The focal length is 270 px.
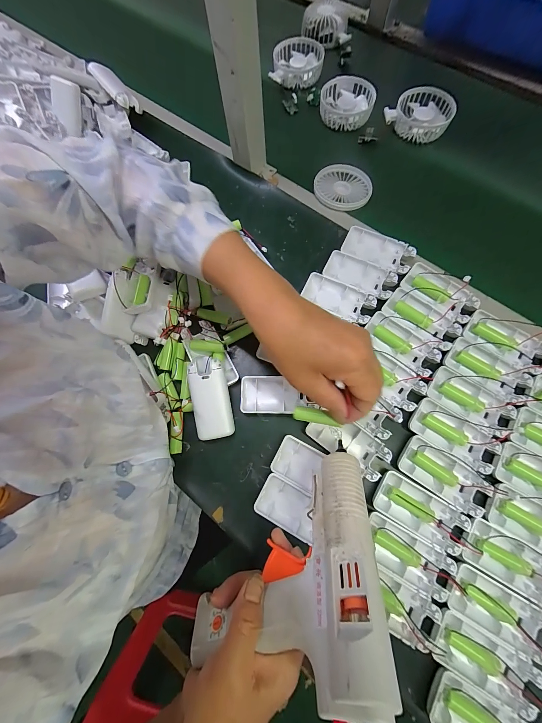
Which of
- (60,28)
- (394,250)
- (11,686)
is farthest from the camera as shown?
(60,28)

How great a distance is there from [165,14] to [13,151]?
0.68 metres

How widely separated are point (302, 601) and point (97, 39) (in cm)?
128.8

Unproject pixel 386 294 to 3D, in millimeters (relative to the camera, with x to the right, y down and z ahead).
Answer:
(154, -89, 357)

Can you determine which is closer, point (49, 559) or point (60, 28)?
point (49, 559)

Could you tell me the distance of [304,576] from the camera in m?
0.22

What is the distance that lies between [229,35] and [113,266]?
0.885 feet

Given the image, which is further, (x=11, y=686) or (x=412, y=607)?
(x=412, y=607)

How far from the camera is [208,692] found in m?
0.18

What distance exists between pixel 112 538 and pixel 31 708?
88 mm

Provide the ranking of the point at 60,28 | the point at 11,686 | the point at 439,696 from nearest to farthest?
1. the point at 11,686
2. the point at 439,696
3. the point at 60,28

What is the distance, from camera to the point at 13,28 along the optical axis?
1.644ft

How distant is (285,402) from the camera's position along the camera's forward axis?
34.3 centimetres

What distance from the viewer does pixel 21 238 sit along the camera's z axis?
0.18 m

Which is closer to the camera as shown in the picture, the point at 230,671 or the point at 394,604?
the point at 230,671

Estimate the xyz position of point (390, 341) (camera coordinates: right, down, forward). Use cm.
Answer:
(15.2, -2.5, 34.3)

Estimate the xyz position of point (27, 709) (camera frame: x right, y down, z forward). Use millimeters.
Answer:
(-137, 196, 152)

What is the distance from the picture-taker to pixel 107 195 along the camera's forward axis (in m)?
0.22

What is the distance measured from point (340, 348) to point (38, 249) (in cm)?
23.4

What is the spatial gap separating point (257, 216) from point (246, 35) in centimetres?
18.3

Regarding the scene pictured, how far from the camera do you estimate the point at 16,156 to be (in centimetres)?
18.5

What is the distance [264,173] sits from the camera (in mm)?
442

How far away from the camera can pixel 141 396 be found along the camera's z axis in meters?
0.27
